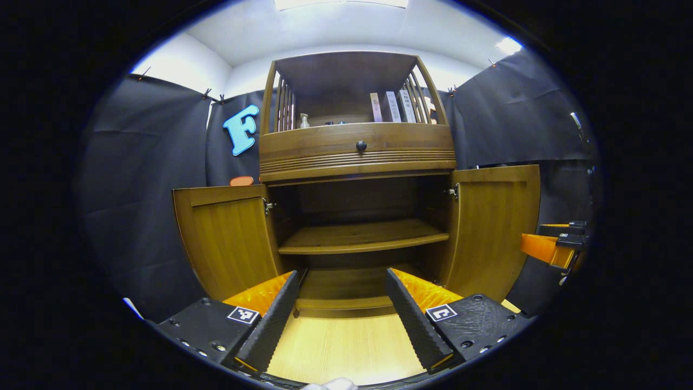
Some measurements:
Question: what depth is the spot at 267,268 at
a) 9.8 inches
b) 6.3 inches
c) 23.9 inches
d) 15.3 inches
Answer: d)

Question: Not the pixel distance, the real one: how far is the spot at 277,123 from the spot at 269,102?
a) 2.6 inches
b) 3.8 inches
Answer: b)

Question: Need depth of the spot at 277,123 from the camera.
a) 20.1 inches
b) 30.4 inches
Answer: a)

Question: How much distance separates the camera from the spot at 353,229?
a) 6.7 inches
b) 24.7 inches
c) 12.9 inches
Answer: b)

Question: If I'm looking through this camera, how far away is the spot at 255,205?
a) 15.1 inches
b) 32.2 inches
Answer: a)

